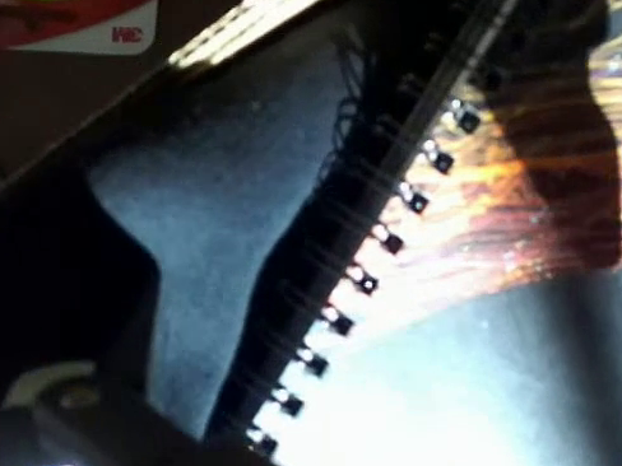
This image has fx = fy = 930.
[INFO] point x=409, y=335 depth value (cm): 17.9
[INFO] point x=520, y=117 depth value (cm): 17.7
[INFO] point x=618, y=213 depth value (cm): 18.5
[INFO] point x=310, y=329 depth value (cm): 17.3
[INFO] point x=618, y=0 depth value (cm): 17.8
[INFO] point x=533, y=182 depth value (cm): 18.0
